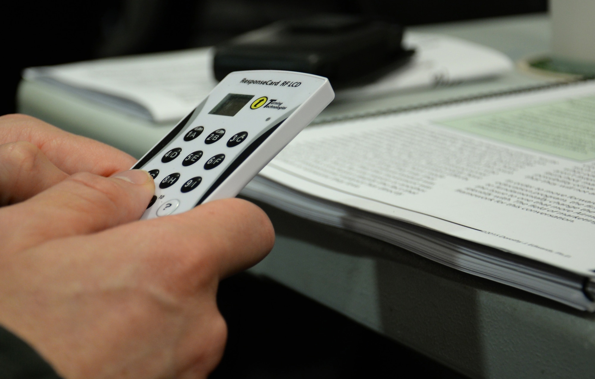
> Check the length of the lcd screen @ (x=231, y=104).
0.7 in.
> Say the depth of the lcd screen @ (x=231, y=104).
11.2 in.
> What's the length of the vector from the lcd screen @ (x=231, y=104) to the white clicker remote @ (x=231, y=136)?
0.9 in.
